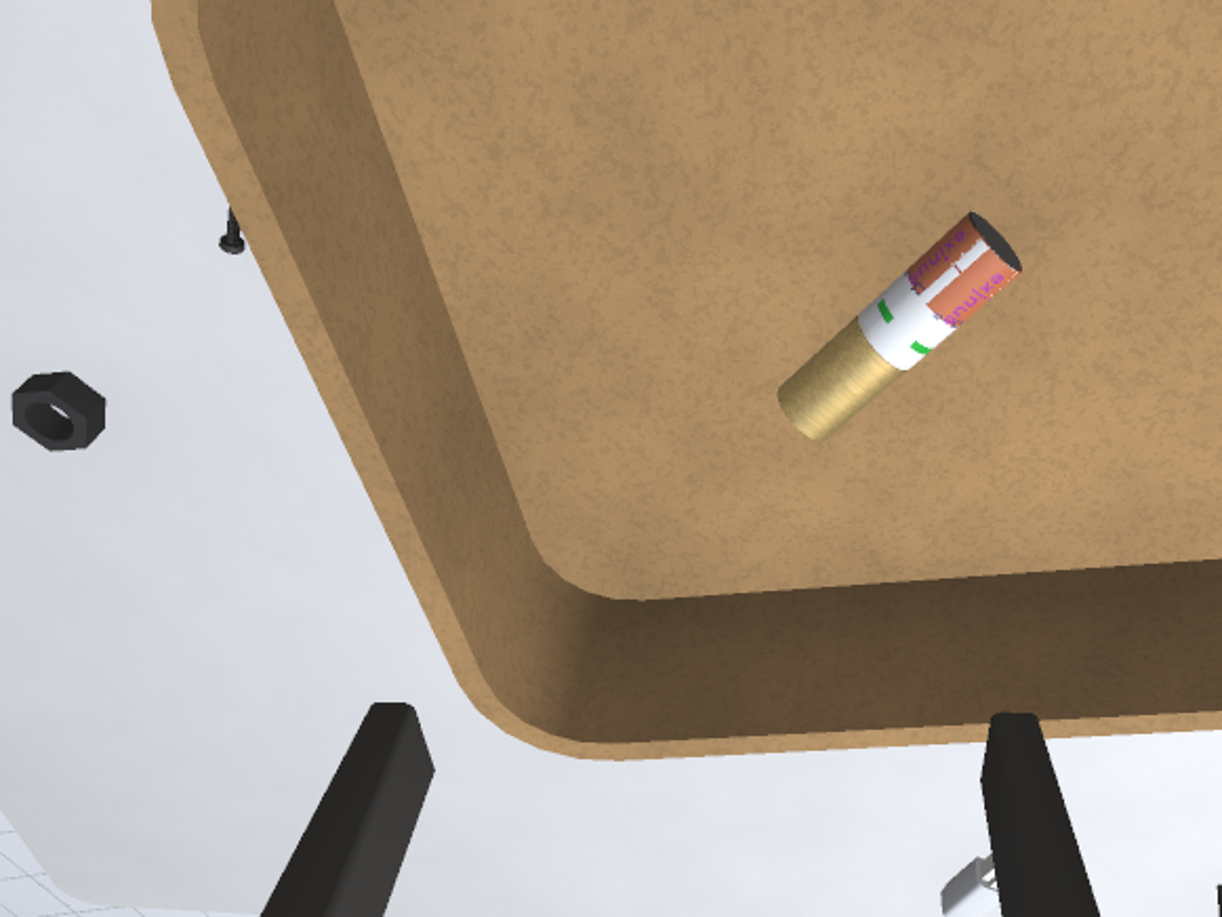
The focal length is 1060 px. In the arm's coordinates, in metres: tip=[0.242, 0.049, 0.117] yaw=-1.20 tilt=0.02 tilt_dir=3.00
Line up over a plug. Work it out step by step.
Plug: pixel (970, 892)
Spot straight below the gripper: (771, 134)
Offset right in the image ≈ 0.074 m
Offset up in the image ≈ -0.289 m
Image right, in the arm's axes = (cos(yaw), sin(yaw)) = (cos(-1.20), sin(-1.20)) = (0.362, -0.932)
Image up, in the arm's axes = (-sin(yaw), cos(yaw)) = (0.932, 0.362)
Move = offset right × image right + offset up × image up = 0.074 × (0.362, -0.932) + (-0.289) × (0.932, 0.362) = (-0.243, -0.174) m
New position = tip + move = (0.242, 0.049) + (-0.243, -0.174) = (-0.001, -0.125) m
Distance to move = √((-0.243)² + (-0.174)²) = 0.299 m
Lined up already (within 0.02 m)? 0.299 ≥ 0.02, so no
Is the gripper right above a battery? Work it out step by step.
Battery: pixel (899, 327)
Spot straight below the gripper: (771, 134)
Offset right in the image ≈ 0.030 m
Offset up in the image ≈ -0.039 m
Image right, in the arm's axes = (cos(yaw), sin(yaw)) = (cos(-1.20), sin(-1.20)) = (0.362, -0.932)
Image up, in the arm's axes = (-sin(yaw), cos(yaw)) = (0.932, 0.362)
Move = offset right × image right + offset up × image up = 0.030 × (0.362, -0.932) + (-0.039) × (0.932, 0.362) = (-0.025, -0.042) m
New position = tip + move = (0.242, 0.049) + (-0.025, -0.042) = (0.217, 0.007) m
Distance to move = √((-0.025)² + (-0.042)²) = 0.049 m
Lined up (within 0.02 m)? 0.049 ≥ 0.02, so no
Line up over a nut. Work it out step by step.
Nut: pixel (53, 423)
Spot straight below the gripper: (771, 134)
Offset right in the image ≈ -0.203 m
Offset up in the image ≈ -0.081 m
Image right, in the arm's axes = (cos(yaw), sin(yaw)) = (cos(-1.20), sin(-1.20)) = (0.362, -0.932)
Image up, in the arm's axes = (-sin(yaw), cos(yaw)) = (0.932, 0.362)
Move = offset right × image right + offset up × image up = -0.203 × (0.362, -0.932) + (-0.081) × (0.932, 0.362) = (-0.149, 0.160) m
New position = tip + move = (0.242, 0.049) + (-0.149, 0.160) = (0.093, 0.209) m
Distance to move = √((-0.149)² + 0.160²) = 0.219 m
Lined up already (within 0.02 m)? 0.219 ≥ 0.02, so no
